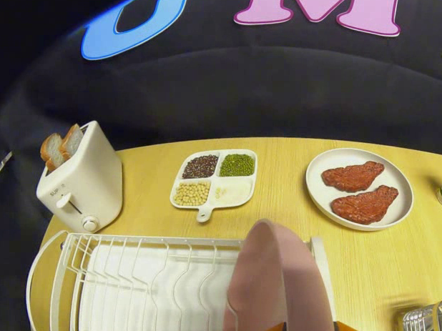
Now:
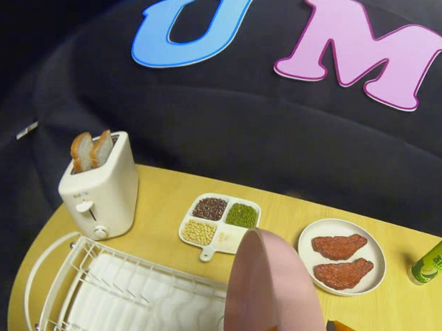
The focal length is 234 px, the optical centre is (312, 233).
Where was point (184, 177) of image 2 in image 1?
[169, 147]
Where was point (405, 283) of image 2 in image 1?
[436, 209]
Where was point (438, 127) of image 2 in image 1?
[428, 51]
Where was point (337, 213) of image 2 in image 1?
[343, 144]
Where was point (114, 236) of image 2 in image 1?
[106, 225]
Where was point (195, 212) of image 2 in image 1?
[185, 175]
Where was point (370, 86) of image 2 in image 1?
[343, 18]
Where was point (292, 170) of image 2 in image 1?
[282, 112]
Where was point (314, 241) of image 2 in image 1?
[324, 175]
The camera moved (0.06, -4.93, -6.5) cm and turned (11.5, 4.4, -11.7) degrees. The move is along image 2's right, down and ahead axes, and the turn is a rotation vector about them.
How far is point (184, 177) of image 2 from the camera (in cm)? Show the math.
In image 1: (169, 147)
Lens distortion: too large to triangulate
Depth ≈ 53.4 cm
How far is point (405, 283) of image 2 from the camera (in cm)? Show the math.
In image 1: (436, 209)
Lens distortion: too large to triangulate
Depth ≈ 51.3 cm
